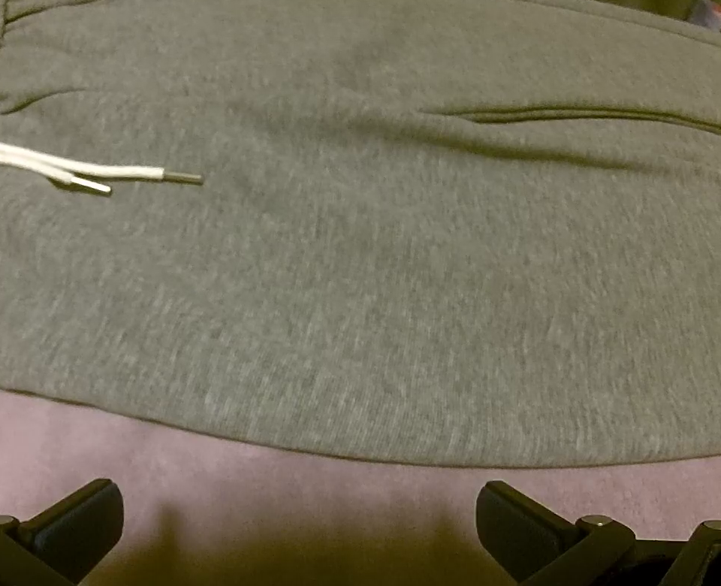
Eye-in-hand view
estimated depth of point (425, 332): 22.3 centimeters
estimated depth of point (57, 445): 17.9 centimeters
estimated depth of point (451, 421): 20.0 centimeters
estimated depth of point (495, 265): 24.9 centimeters
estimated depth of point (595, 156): 31.2 centimeters
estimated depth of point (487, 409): 20.5 centimeters
